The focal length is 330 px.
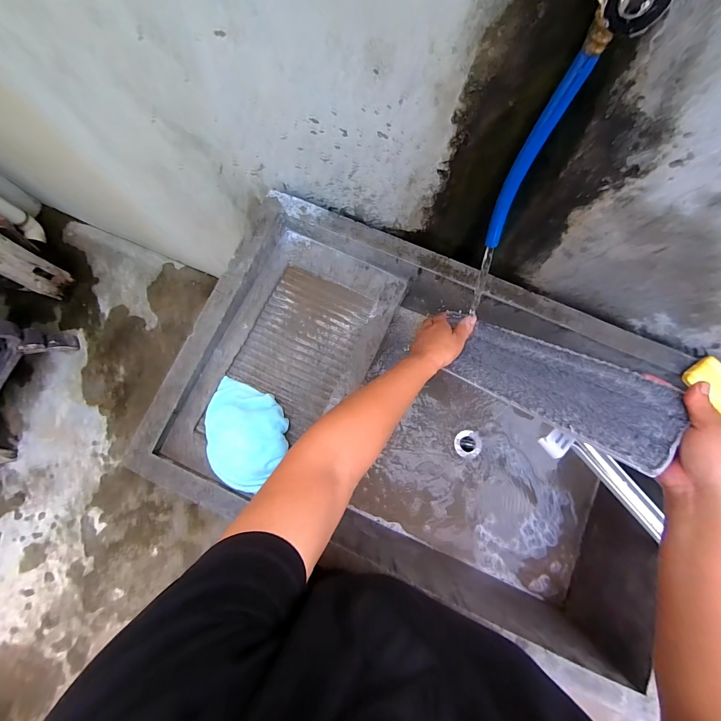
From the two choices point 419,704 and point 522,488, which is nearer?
point 419,704

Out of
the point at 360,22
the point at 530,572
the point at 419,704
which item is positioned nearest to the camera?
the point at 419,704

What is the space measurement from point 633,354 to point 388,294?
1.379 feet

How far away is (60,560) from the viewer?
126.7cm

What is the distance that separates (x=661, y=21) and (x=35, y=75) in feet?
3.01

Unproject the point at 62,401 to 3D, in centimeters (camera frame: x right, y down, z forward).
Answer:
(-118.2, 16.2, 132.6)

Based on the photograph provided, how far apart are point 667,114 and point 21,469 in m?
1.94

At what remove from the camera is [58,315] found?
1.39 metres

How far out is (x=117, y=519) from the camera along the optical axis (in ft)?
4.17

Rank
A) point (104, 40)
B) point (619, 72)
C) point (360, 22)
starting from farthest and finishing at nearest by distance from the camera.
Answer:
point (104, 40), point (360, 22), point (619, 72)

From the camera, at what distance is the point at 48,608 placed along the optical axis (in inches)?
48.21

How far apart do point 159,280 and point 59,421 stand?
26.71 inches

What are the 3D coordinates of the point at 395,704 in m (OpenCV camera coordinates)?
(0.021, 0.207, 0.201)

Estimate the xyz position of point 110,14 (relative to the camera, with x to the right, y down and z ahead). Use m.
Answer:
(-0.317, -0.438, 0.423)

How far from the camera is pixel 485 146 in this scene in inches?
14.87

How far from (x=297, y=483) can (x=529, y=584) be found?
0.61 metres

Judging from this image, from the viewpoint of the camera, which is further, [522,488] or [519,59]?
[522,488]

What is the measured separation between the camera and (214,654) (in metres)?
0.16

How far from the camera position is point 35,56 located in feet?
1.81

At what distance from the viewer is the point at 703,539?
0.31 meters

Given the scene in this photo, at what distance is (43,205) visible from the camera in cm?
138.9

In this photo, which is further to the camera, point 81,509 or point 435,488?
point 81,509

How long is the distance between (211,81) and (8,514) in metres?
1.68
